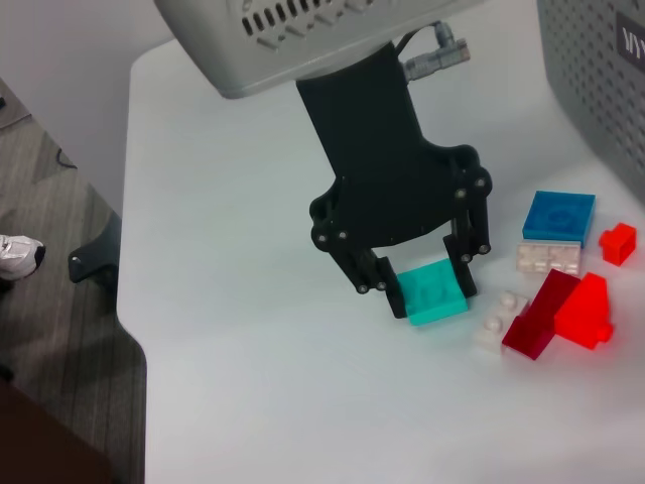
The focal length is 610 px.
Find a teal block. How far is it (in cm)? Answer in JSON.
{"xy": [435, 291], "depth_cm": 33.3}
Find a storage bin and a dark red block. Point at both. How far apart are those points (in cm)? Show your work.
Storage bin: pixel (595, 82), depth ~ 32.3 cm
Dark red block: pixel (539, 315), depth ~ 30.3 cm
Gap across the image ~ 12.5 cm
Depth gap = 32.3 - 30.3 = 2.0 cm
Straight-line distance = sqrt(gap across the image**2 + depth gap**2) = sqrt(12.5**2 + 2.0**2) = 12.7 cm
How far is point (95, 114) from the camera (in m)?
0.693
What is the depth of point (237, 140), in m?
0.505
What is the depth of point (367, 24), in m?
0.204
